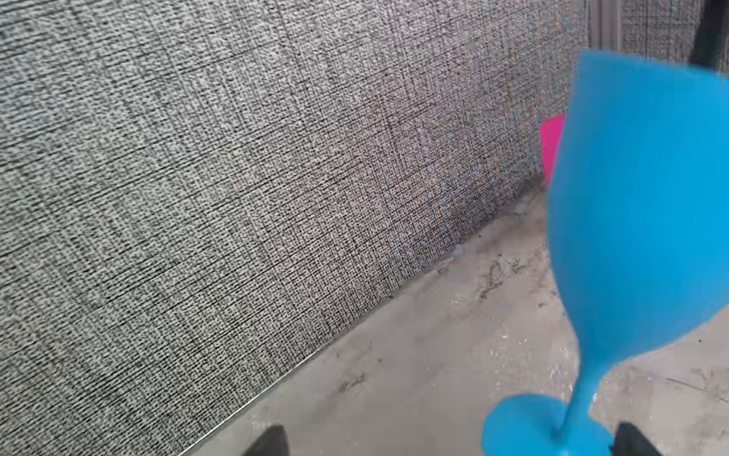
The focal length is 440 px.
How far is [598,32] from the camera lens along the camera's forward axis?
63.6 cm

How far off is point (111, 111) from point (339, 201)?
23.2cm

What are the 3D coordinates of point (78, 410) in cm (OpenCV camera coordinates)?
(-25.3, 15.4, 46.3)

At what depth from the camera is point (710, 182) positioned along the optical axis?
10.8 cm

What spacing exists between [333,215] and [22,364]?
0.967 ft

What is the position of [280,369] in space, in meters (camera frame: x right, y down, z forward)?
(-0.086, 0.145, 0.517)

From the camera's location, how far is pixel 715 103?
0.328ft

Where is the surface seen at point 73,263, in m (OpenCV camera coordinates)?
(-0.243, 0.026, 0.426)

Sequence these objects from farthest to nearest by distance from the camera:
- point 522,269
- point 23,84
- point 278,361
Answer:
1. point 278,361
2. point 522,269
3. point 23,84

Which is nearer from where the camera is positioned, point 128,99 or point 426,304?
point 128,99

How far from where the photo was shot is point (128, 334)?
0.465 m

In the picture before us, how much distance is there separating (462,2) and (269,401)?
49.0 cm

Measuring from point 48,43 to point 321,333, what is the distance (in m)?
0.360

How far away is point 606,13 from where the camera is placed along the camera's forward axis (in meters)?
0.621

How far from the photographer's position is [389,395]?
0.436 metres

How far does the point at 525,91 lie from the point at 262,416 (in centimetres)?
53.0

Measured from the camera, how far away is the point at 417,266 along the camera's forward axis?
0.568 m

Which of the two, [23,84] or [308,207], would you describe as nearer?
[23,84]

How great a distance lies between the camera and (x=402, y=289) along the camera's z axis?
543 millimetres

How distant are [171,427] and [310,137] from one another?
31.5 cm

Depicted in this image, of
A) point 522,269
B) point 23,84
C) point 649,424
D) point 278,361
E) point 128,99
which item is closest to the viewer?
point 649,424

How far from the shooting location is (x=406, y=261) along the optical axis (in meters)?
0.582
